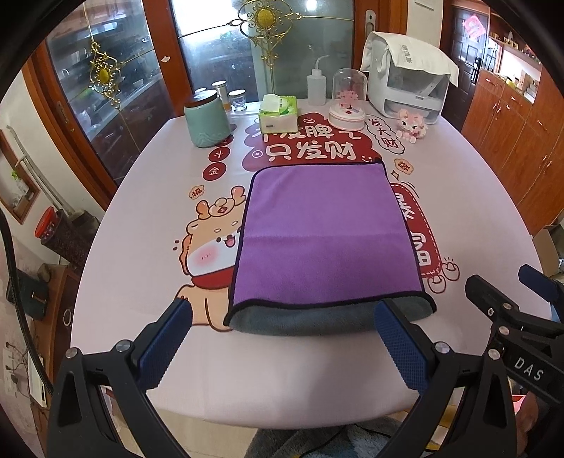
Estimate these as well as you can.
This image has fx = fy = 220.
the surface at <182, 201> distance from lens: 0.415 metres
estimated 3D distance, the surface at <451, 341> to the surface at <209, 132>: 0.663 metres
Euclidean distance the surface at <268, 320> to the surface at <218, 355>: 0.088 metres
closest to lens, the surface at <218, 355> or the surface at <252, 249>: The surface at <218, 355>
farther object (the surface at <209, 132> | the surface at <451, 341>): The surface at <209, 132>
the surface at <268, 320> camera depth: 0.259 metres
